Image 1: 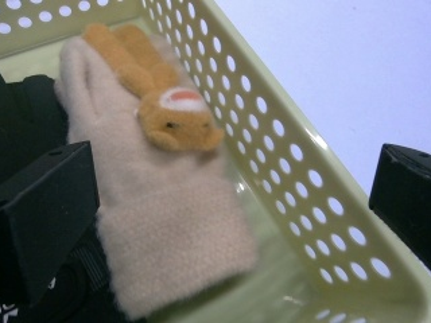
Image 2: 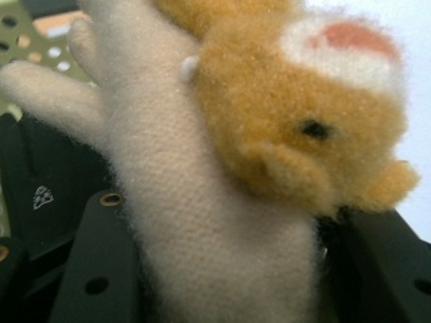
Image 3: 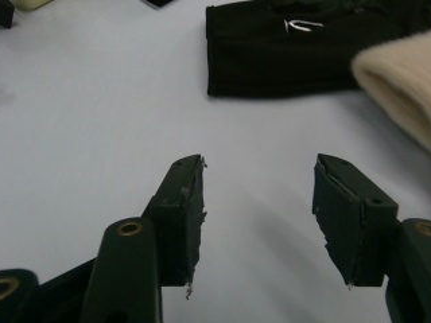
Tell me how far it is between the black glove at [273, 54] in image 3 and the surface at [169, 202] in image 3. 14.2 centimetres
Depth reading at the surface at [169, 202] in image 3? 7.3 centimetres
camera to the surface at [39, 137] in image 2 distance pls 19.1 centimetres
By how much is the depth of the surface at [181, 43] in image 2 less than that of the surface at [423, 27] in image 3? 10.7 centimetres
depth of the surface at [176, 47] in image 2 8.0 centimetres
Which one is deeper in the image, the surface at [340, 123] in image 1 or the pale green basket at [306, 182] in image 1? the surface at [340, 123] in image 1
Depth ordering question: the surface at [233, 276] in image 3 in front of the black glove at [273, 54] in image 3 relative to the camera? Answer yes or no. yes
